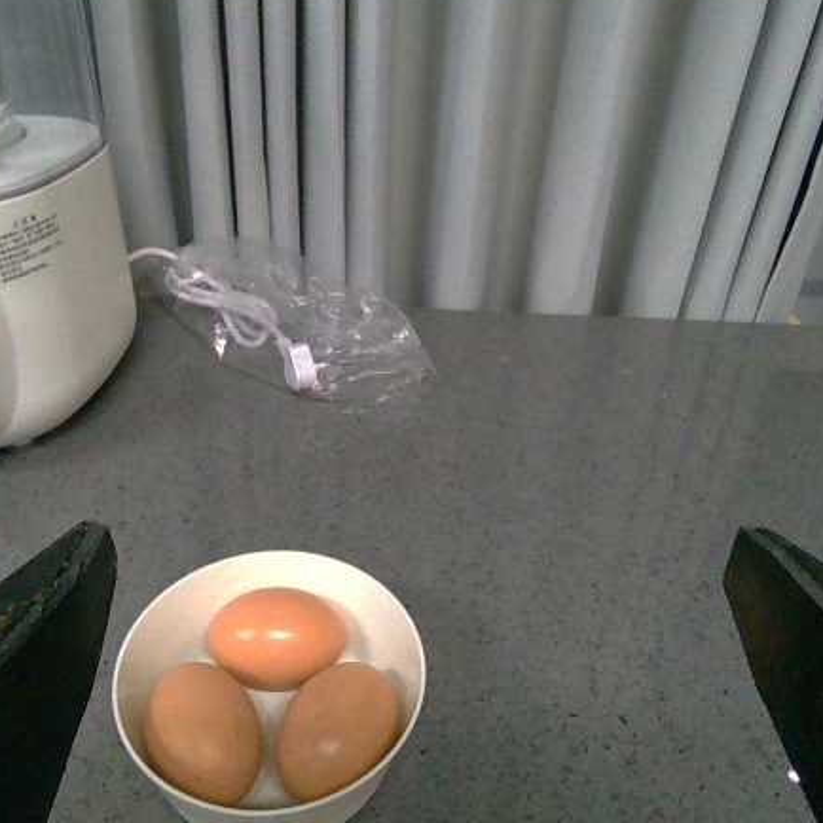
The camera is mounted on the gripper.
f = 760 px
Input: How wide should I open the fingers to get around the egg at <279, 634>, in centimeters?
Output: 4.1 centimeters
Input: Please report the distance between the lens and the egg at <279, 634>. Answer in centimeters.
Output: 30.6 centimeters
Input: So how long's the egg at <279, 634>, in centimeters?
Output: 5.8 centimeters
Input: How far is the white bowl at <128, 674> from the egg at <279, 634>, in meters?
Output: 0.060 meters
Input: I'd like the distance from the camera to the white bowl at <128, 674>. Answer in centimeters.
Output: 28.7 centimeters
